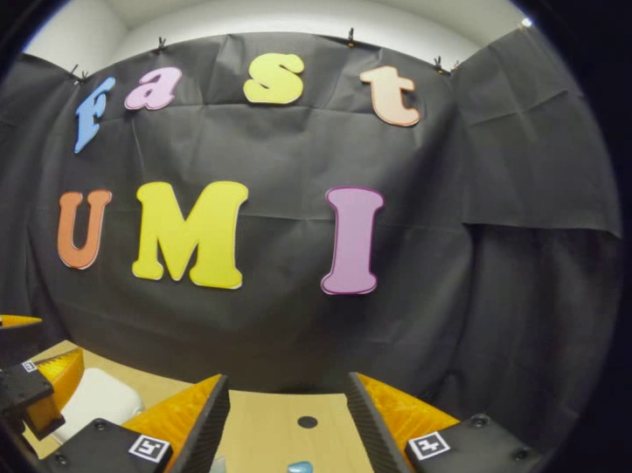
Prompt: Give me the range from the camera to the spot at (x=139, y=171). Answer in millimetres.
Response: 749mm

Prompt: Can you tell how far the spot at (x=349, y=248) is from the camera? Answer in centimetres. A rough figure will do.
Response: 79cm

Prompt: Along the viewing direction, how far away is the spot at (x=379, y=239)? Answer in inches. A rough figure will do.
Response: 32in

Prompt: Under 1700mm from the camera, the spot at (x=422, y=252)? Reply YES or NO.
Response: YES

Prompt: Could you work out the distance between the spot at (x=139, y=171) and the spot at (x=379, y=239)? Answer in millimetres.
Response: 759mm

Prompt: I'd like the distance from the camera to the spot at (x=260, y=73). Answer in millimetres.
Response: 782mm

